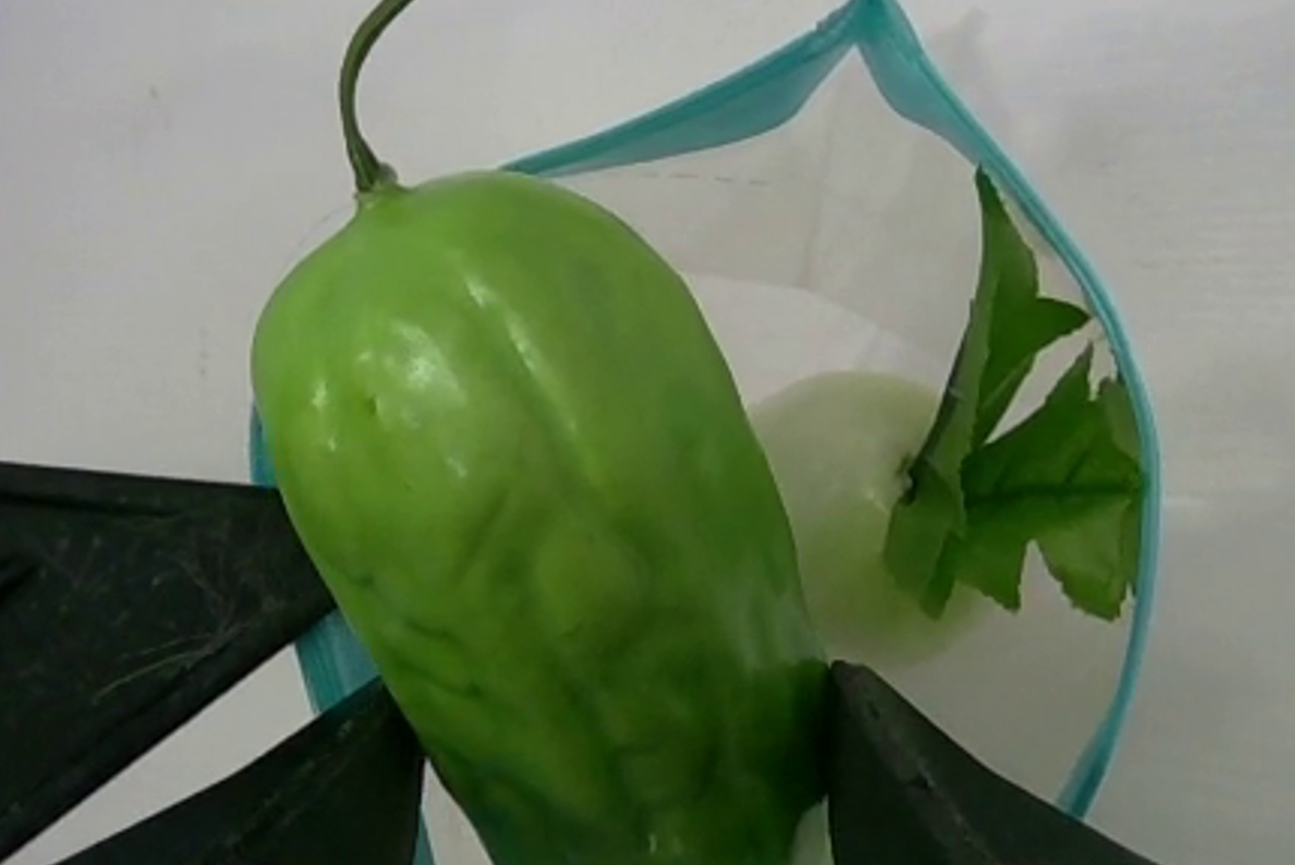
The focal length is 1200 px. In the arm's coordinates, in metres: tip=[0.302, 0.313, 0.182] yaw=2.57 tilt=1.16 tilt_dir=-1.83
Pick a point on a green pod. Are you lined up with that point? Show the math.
Green pod: at (528, 492)
Going straight down, the gripper lands at: (1023, 731)
Offset right in the picture ≈ 0.023 m, after correcting for the viewing angle (in raw pixels, the point is left of the landing spot)
Offset up in the picture ≈ 0.015 m
Picture right, in the arm's axes = (cos(yaw), sin(yaw)) = (cos(2.57), sin(2.57)) = (-0.841, 0.541)
Picture up, in the arm's axes = (-sin(yaw), cos(yaw)) = (-0.541, -0.841)
Move = offset right × picture right + offset up × picture up = 0.023 × (-0.841, 0.541) + 0.015 × (-0.541, -0.841) = (-0.027, 0.000) m
New position = tip + move = (0.302, 0.313) + (-0.027, 0.000) = (0.275, 0.313) m
Distance to move = √((-0.027)² + 0.000²) = 0.027 m
Lined up (within 0.02 m)? 0.027 ≥ 0.02, so no
